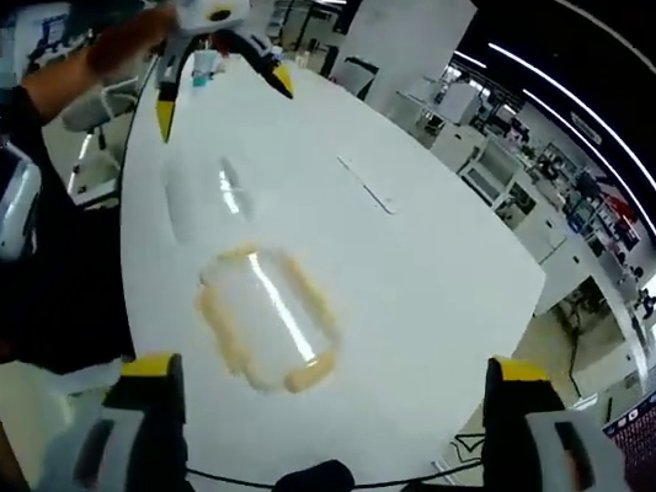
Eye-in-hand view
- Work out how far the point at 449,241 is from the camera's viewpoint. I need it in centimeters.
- 61.7 centimeters.
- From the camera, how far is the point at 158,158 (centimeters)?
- 47.4 centimeters.
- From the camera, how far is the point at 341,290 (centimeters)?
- 40.9 centimeters.
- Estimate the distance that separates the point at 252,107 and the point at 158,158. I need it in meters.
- 0.454 meters.
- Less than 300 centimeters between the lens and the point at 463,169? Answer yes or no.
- Yes.
